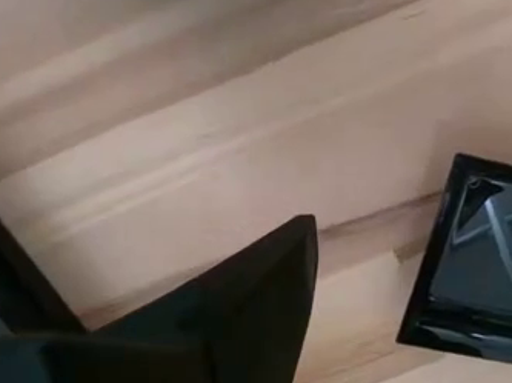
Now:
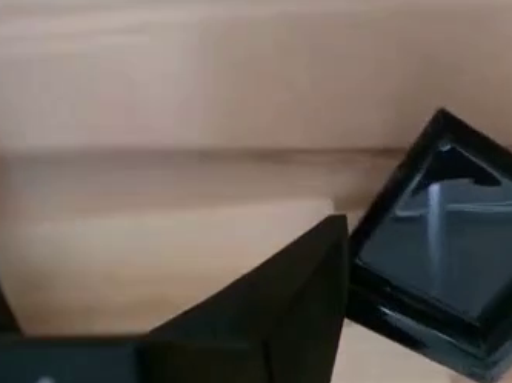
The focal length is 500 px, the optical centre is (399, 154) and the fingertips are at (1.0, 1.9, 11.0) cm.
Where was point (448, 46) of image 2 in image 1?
[449, 98]
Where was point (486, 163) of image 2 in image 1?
out of view
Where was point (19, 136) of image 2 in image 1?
[134, 277]
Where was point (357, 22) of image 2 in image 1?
[369, 104]
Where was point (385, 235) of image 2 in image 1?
[448, 266]
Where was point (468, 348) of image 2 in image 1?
out of view
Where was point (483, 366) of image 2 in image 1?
out of view
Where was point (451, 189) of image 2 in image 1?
[501, 203]
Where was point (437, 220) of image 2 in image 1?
[501, 232]
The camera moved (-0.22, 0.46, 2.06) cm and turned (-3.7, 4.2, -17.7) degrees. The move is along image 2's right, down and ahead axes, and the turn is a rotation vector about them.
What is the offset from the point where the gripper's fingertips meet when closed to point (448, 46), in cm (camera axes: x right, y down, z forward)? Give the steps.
In image 1: (449, 98)
Lens distortion: small
With the camera's turn undone = (449, 98) rotated by (3.7, -4.2, 17.7) degrees = (433, 78)
Disparity in y = 78 - 46 = 32 px
Pixels from centre = 78 - 154 = -76 px
Depth = (focal length · move down - pixels from centre · move ahead) / disparity = (500 · 0.46 - (-76) · 2.06) / 32 = (230 - (-156.56)) / 32 = 386.56 / 32 = 12.1 cm
Right of the camera = (x - centre x) · depth / focal length = (448 - 399) · 12.1 / 500 = 1.2 cm
Down from the camera = (y - centre y) · depth / focal length = (46 - 154) · 12.1 / 500 = -2.6 cm
From the fingertips = (right, down, depth) - fingertips = (1.2, -2.6, 12.1) - (1.0, 1.9, 11.0) = (0.2, -4.5, 1.1) cm
Between the fingers? no
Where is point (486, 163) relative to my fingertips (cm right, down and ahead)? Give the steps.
In image 1: out of view, so can't triangulate
Depth by eye ≈ 11.7 cm
Right of the camera = (x - centre x) · depth / focal length = (486 - 399) · 11.7 / 500 = 2.0 cm
Down from the camera = (y - centre y) · depth / focal length = (163 - 154) · 11.7 / 500 = 0.2 cm
From the fingertips = (right, down, depth) - fingertips = (2.0, 0.2, 11.7) - (1.0, 1.9, 11.0) = (1.0, -1.7, 0.7) cm
Between the fingers? maybe
